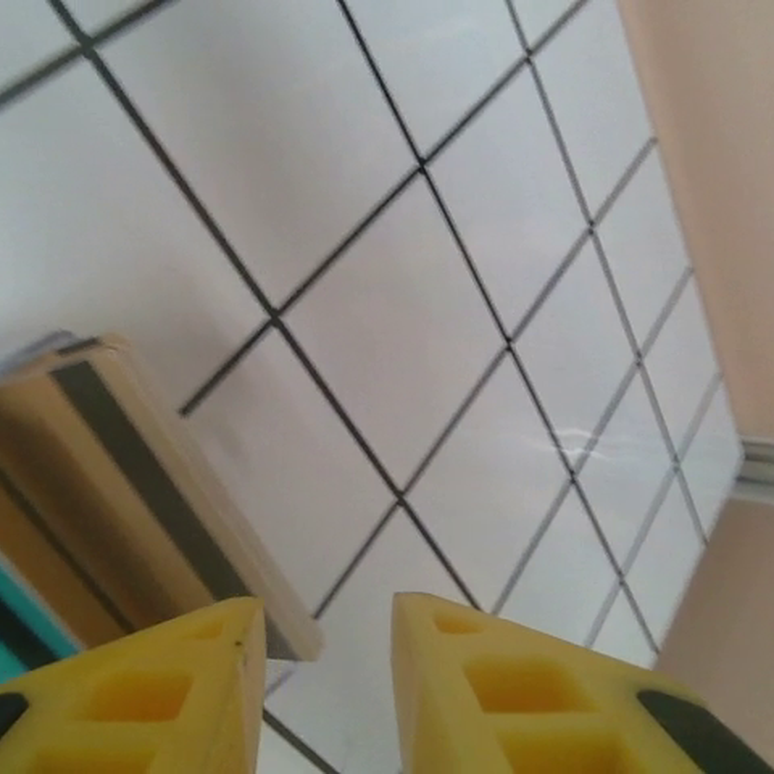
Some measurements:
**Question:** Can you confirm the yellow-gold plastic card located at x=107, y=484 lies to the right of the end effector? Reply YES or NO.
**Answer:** NO

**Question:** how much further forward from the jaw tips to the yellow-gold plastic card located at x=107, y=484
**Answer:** The yellow-gold plastic card located at x=107, y=484 lies ahead of the gripper tips, along the gripper axis, by 4 cm.

